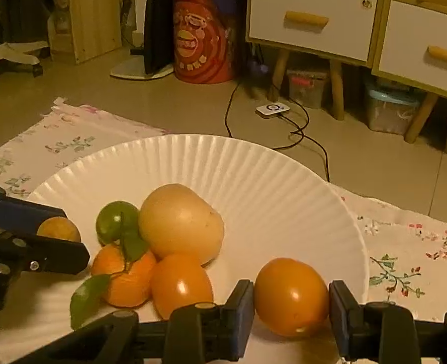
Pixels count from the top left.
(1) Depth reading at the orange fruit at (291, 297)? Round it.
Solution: about 14 cm
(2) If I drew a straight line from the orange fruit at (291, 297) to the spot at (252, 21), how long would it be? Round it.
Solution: about 105 cm
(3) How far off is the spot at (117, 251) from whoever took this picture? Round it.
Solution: about 20 cm
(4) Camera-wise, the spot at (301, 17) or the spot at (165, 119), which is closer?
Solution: the spot at (301, 17)
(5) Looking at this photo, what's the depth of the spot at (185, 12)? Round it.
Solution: about 119 cm
